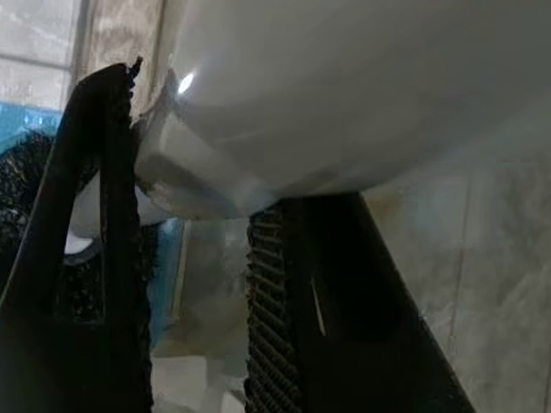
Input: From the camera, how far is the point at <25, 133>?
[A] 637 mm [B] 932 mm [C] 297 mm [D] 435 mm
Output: C
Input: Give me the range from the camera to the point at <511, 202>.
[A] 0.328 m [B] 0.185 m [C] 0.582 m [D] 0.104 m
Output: C
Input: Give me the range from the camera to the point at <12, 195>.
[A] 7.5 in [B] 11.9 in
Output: B
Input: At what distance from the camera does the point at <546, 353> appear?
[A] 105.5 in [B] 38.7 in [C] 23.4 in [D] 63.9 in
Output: C
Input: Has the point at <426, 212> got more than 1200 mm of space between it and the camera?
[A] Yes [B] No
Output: B
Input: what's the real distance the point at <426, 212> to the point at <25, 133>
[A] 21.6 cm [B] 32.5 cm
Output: B
